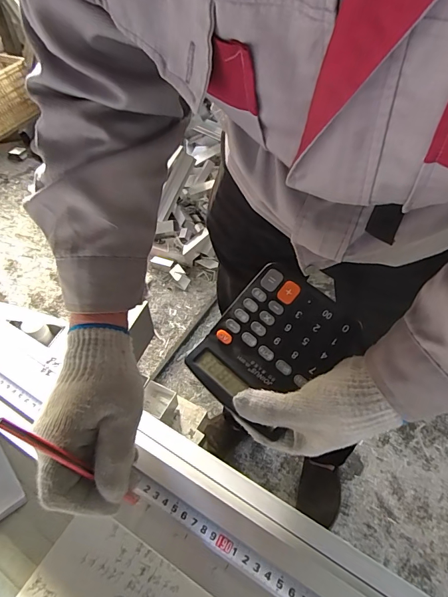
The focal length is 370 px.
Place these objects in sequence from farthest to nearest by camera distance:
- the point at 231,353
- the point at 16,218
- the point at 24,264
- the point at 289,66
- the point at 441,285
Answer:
the point at 16,218 > the point at 24,264 > the point at 231,353 > the point at 441,285 > the point at 289,66

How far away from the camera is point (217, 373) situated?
14.31 inches

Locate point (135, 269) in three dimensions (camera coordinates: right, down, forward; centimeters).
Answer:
(-8.4, -2.8, 35.3)

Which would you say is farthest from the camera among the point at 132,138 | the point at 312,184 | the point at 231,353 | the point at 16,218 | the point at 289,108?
the point at 16,218

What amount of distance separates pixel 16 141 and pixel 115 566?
227.1cm

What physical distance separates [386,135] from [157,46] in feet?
0.501

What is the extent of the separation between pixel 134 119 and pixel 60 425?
10.35 inches

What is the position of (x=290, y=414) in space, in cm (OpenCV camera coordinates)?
(5.6, 9.7, 31.1)

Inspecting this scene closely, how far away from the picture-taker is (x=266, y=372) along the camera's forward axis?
35.9 cm

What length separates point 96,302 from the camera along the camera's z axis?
318mm

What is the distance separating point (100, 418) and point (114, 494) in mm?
56

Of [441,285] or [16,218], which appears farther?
[16,218]

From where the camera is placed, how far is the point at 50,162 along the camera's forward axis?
31.4 centimetres

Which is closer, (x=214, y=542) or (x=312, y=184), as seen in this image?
(x=312, y=184)

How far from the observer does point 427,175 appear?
8.53 inches

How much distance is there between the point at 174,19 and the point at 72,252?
191 mm

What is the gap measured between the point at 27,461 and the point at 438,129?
18.54 inches

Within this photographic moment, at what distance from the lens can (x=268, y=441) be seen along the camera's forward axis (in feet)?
1.141

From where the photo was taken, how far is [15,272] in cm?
144.7

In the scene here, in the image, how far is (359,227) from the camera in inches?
14.56

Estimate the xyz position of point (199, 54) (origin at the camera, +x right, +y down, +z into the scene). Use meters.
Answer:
(-0.014, -0.141, 0.215)

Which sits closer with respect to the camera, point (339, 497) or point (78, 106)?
point (78, 106)

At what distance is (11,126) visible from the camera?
2.008m
